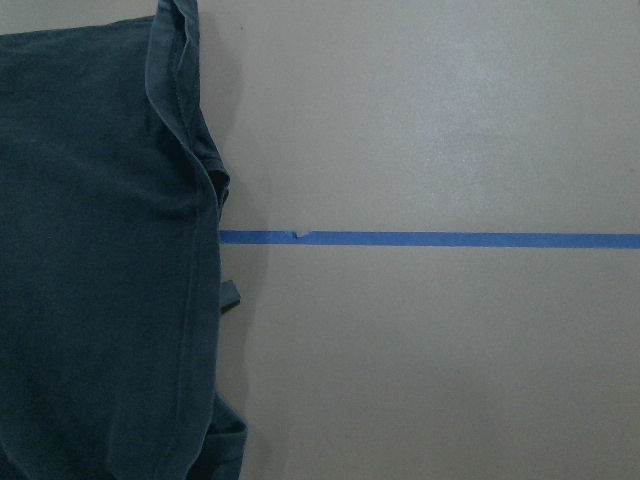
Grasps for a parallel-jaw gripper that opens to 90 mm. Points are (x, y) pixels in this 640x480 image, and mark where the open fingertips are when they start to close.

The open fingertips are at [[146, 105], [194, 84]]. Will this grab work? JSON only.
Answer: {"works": true}

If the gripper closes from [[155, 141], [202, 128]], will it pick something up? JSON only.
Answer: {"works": true}

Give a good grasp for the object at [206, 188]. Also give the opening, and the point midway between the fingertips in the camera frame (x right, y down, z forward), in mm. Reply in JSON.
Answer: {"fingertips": [[153, 138], [199, 124]], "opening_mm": 36, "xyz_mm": [-107, -80, 343]}

